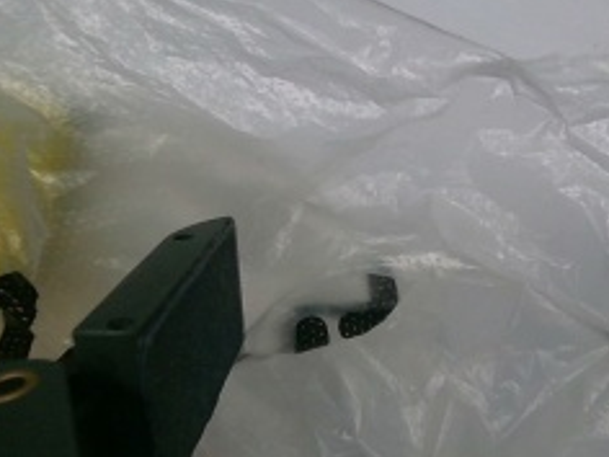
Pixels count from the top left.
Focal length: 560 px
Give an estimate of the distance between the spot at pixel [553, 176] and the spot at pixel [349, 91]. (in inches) 2.8 inches
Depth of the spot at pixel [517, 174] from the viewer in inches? 6.4 inches
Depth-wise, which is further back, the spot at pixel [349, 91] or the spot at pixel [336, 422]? The spot at pixel [349, 91]
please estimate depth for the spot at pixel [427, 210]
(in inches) 6.3 inches
